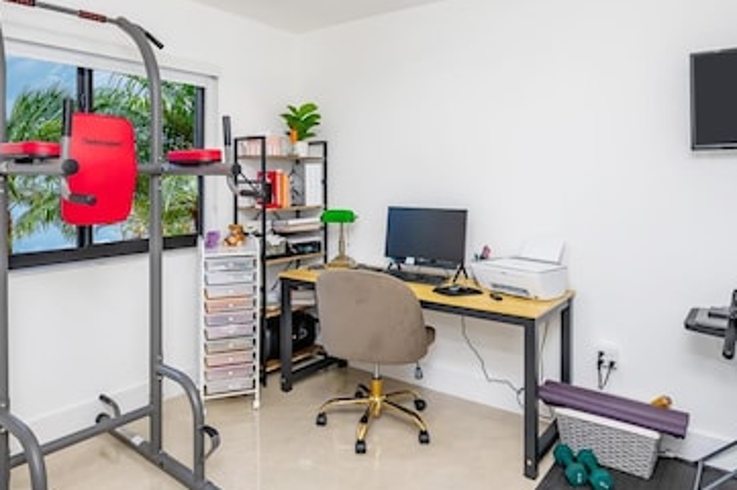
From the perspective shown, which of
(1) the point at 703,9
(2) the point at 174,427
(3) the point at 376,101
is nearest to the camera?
(1) the point at 703,9

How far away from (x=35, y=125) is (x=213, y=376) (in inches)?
65.5

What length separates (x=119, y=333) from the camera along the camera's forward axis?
3009mm

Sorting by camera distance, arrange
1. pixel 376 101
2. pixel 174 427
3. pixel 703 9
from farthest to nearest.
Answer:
pixel 376 101, pixel 174 427, pixel 703 9

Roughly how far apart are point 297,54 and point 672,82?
2503 mm

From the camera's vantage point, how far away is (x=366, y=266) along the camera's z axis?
365cm

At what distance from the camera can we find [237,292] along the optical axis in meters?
3.19

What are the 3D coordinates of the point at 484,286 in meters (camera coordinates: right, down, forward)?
(0.62, 0.21, 2.93)

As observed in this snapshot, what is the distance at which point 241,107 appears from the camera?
3539mm

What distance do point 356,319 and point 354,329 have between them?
2.2 inches

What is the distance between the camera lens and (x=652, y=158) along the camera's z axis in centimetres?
263

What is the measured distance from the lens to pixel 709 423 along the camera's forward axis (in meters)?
2.61

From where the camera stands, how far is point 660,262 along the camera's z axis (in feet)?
8.73

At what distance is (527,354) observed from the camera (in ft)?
8.16

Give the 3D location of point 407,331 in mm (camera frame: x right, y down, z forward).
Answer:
(182, 401, 2656)

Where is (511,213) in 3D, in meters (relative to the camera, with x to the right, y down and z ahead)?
(0.81, -0.20, 3.09)

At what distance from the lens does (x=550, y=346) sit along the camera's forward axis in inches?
120

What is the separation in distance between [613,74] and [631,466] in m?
1.84

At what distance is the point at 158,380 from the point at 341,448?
929mm

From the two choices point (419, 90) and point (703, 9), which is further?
point (419, 90)

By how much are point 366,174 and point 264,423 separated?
1670 millimetres

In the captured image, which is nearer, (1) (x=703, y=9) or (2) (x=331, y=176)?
(1) (x=703, y=9)
